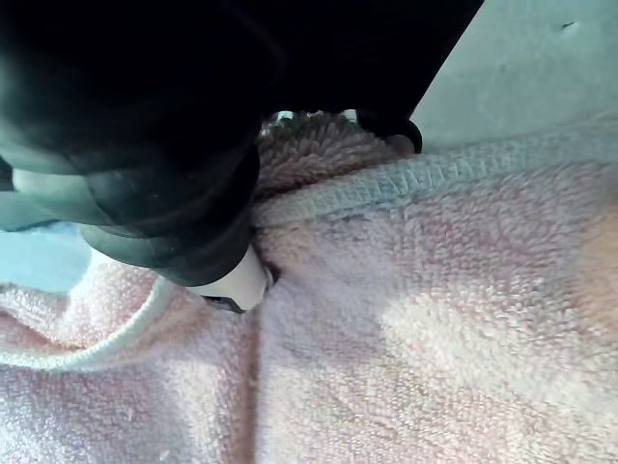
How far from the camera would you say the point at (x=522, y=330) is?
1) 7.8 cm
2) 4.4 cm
1) 7.8 cm
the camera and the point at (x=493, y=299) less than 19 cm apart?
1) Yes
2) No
1) Yes
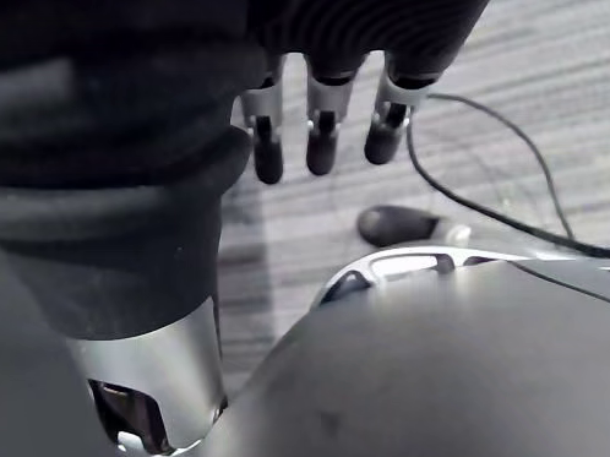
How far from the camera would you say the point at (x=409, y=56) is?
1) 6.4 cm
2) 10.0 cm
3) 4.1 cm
2) 10.0 cm
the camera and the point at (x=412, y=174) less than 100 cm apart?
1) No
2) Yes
2) Yes
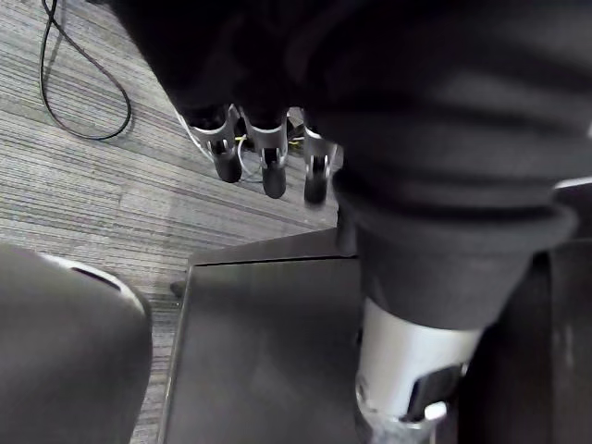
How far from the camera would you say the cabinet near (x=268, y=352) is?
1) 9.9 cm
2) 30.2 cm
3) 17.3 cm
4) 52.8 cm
3) 17.3 cm
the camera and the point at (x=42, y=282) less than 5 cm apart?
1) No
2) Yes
1) No
